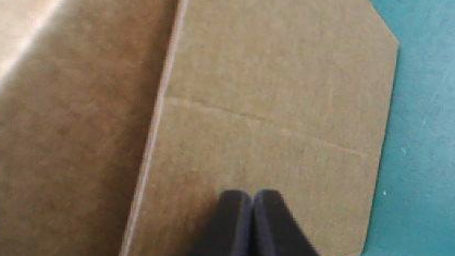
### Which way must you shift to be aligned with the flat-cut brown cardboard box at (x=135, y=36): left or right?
The flat-cut brown cardboard box at (x=135, y=36)? left.

